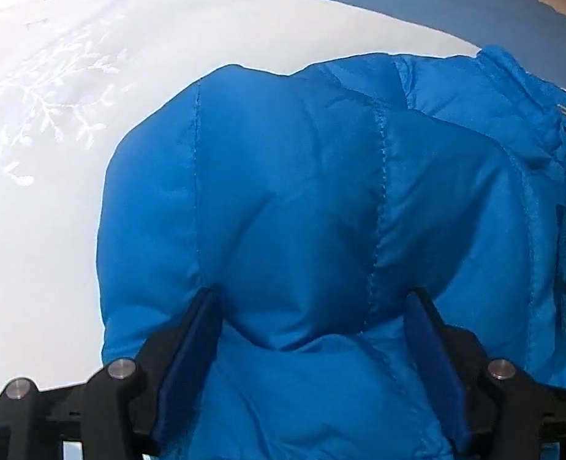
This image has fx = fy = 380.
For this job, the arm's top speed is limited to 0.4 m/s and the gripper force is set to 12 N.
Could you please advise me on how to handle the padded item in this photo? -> Grip it gently by a fold of the fabric and lift slowly, so the stitching and thin outer cloth don't snag or tear.
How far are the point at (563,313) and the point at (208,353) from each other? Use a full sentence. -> Taking depth into account, the point at (563,313) and the point at (208,353) are 13.0 centimetres apart.
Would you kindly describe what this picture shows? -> A bright blue quilted, padded garment lies on a white surface with a faint leafy pattern, with two dark gripper fingers reaching in at the bottom of the view.
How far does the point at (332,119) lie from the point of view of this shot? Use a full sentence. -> The estimated depth of the point at (332,119) from the camera is 10.5 centimetres.
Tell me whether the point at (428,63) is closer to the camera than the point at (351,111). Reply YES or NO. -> NO
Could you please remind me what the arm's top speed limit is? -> 0.4 m/s
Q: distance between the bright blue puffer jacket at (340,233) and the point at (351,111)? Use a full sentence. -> From the bright blue puffer jacket at (340,233) to the point at (351,111) it is 3.7 centimetres.
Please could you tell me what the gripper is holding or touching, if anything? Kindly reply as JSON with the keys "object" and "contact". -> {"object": "blue quilted padded fabric", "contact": true}
